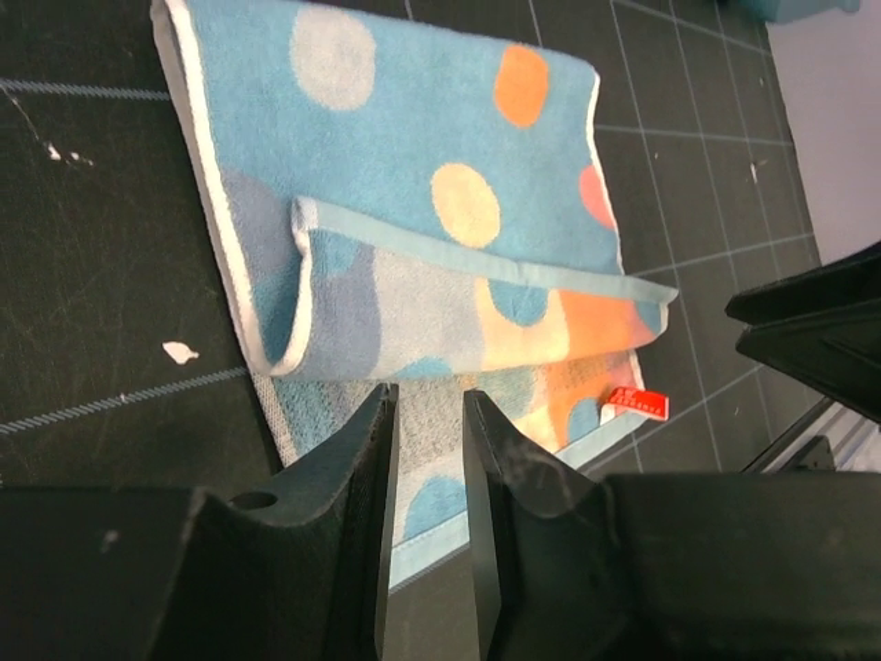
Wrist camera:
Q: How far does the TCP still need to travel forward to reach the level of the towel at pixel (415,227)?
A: About 12.2 cm
